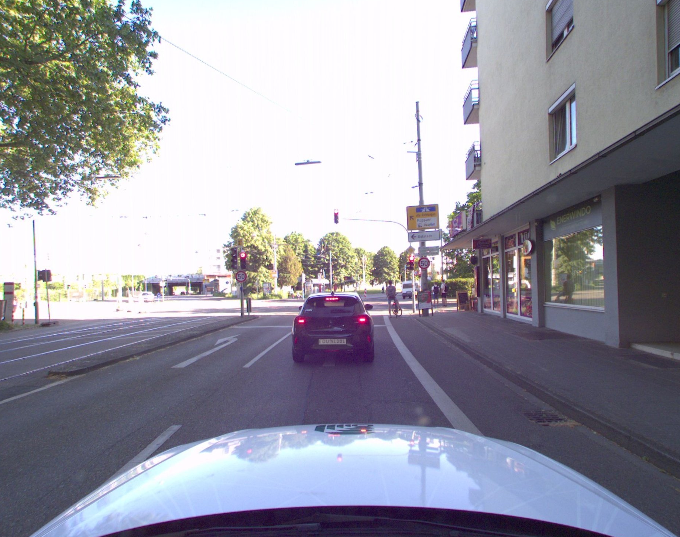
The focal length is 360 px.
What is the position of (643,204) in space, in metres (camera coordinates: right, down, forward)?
(5.91, -1.23, 7.08)

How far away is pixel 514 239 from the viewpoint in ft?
41.9

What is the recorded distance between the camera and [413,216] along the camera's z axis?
1775 cm

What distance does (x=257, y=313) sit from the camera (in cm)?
2191

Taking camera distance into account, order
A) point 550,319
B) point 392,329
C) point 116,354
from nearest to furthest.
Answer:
1. point 116,354
2. point 550,319
3. point 392,329

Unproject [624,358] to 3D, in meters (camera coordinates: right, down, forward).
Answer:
(4.92, 1.54, 6.13)

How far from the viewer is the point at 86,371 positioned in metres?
6.56

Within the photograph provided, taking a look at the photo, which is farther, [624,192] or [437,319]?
[437,319]

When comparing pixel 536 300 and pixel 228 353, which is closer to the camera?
pixel 228 353

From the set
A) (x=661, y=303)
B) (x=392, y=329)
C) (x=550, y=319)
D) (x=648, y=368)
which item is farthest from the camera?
(x=392, y=329)

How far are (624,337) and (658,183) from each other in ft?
9.91

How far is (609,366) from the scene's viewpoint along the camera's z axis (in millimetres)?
5598

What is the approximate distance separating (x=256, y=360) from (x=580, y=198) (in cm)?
808

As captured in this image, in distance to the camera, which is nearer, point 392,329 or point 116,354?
point 116,354

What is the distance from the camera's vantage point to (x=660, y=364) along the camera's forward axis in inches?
219

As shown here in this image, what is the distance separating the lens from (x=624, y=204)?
713 centimetres

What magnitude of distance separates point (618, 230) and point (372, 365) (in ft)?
18.0

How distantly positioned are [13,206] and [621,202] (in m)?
27.4

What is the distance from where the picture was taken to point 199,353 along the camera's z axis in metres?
8.47

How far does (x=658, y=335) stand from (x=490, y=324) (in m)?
4.79

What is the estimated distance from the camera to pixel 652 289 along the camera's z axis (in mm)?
6980

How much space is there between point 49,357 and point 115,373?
322cm

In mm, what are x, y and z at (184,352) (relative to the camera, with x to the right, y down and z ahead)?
(-3778, 2024, 8575)
